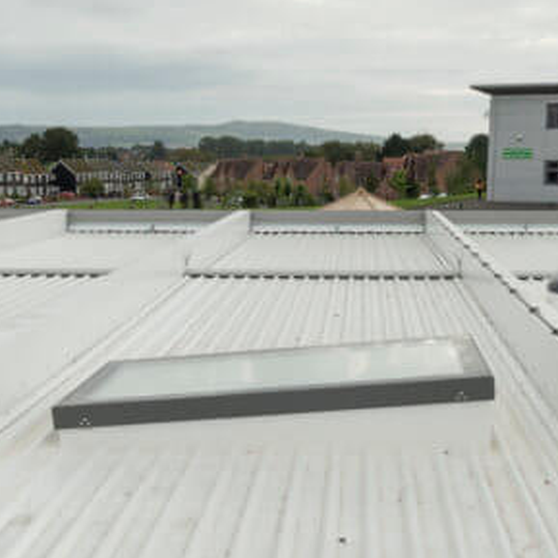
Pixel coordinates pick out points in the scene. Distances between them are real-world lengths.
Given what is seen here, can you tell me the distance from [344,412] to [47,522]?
2.44 meters

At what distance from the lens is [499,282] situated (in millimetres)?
12188

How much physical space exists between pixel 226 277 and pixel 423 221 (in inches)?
409

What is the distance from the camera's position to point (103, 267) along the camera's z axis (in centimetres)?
1765

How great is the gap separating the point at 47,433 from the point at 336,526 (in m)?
3.00

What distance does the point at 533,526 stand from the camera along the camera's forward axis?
5859mm

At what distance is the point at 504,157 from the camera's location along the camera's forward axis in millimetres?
60693

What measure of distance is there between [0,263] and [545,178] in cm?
4793

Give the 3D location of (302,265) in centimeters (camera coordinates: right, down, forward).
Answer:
(44, -24, 1774)

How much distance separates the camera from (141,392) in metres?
7.58

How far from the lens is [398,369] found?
7702 mm

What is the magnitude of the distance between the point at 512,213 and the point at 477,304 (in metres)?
14.7

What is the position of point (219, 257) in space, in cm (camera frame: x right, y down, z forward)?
(-119, -41, 1909)

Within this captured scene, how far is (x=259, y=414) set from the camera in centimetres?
727

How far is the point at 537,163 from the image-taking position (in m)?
60.4

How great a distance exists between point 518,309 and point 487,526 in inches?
194

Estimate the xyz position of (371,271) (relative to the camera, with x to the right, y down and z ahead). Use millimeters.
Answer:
(1637, -124, 16625)

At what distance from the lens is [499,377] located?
9428 mm
